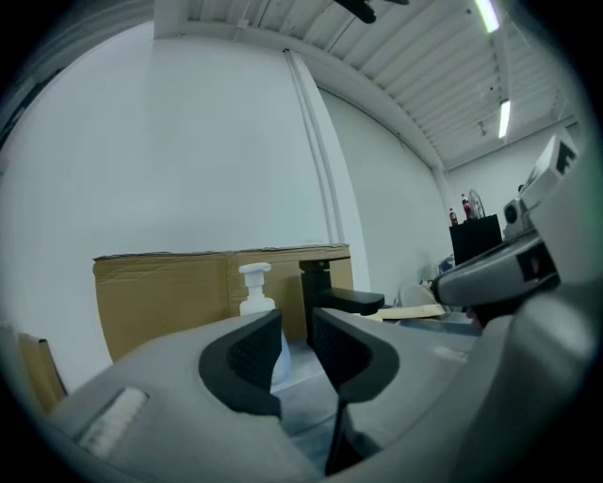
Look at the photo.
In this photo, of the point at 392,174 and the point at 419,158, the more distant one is the point at 419,158.
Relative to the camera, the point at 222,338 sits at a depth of 6.3 centimetres.
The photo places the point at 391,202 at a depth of 103.8 centimetres.
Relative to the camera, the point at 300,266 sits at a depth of 26.1 centimetres.
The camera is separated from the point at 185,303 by 20.1 centimetres.
